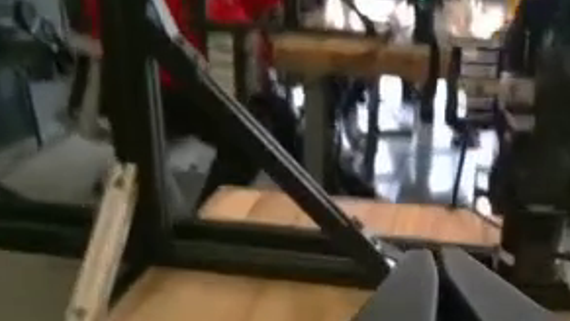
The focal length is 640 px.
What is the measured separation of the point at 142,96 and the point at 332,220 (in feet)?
0.635

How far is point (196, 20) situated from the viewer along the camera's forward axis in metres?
1.741

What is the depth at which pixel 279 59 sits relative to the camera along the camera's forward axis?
1.583 meters

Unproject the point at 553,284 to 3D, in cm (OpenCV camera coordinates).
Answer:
(23.7, 11.0, 53.2)

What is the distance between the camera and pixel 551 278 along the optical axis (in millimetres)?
534

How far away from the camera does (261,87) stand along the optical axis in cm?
177.1

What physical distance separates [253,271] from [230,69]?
1207 millimetres

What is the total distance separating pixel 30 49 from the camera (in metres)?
0.795

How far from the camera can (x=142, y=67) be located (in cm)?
55.9

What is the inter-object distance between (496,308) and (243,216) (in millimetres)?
634

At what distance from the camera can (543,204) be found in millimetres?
520

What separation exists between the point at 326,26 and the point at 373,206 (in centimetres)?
107.4

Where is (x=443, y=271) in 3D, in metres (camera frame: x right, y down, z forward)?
(0.024, 0.017, 0.093)

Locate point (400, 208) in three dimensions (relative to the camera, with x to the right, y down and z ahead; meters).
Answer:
(0.132, 0.054, 0.713)

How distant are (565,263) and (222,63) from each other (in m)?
1.342

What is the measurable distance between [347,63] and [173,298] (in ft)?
3.388

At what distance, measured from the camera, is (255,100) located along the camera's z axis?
5.815 feet

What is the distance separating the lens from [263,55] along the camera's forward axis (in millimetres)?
1680
